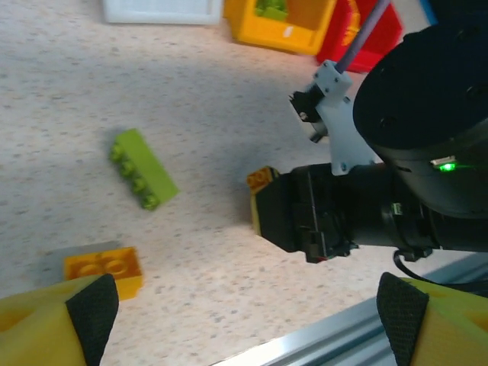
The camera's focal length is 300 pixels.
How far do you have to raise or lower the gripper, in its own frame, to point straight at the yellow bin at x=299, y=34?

Up: 70 mm

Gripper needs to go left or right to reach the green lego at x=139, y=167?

Left

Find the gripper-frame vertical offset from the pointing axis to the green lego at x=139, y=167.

Down: 21 mm

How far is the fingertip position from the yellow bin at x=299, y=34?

356 mm

